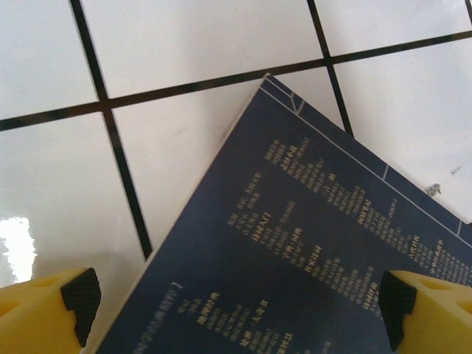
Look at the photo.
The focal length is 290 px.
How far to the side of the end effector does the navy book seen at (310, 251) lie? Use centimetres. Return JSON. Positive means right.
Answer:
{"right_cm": 2.7}
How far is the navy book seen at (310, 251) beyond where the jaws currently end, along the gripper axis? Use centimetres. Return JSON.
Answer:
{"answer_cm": 1.6}
